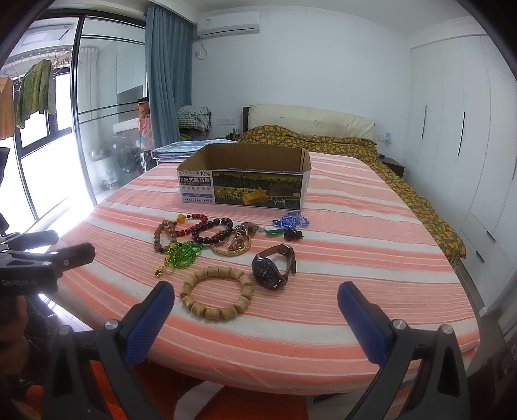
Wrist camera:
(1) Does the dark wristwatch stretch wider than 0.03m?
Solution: Yes
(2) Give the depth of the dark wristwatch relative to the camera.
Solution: 0.242m
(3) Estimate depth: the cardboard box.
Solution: 0.387m
